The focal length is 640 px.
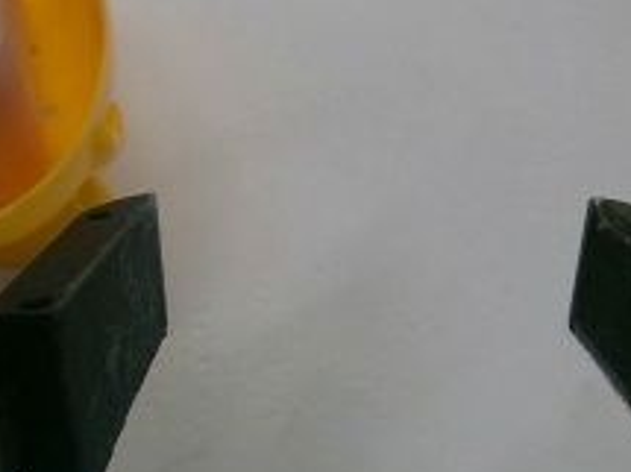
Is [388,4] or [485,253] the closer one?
[485,253]

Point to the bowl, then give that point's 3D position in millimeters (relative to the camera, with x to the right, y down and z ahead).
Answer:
(51, 80), at (-70, -41, 172)

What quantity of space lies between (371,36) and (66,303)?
0.19m

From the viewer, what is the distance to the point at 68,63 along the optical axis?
169 mm

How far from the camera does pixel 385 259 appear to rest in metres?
0.19

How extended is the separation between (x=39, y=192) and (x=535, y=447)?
134 millimetres

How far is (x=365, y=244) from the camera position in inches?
7.47

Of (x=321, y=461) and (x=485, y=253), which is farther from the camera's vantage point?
(x=485, y=253)

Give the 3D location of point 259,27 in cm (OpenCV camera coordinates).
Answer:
(-2.0, -7.6, 23.5)

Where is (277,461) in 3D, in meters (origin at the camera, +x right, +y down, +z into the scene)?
(-0.009, 0.054, 0.152)

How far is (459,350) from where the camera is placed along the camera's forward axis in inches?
6.91

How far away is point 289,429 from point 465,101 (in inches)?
5.38

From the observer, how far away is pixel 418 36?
24.7 cm

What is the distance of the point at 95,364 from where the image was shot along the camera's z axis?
0.08 metres

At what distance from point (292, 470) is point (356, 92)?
0.13 metres

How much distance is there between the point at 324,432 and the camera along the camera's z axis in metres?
0.16

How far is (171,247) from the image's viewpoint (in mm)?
179

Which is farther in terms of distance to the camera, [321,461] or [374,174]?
[374,174]
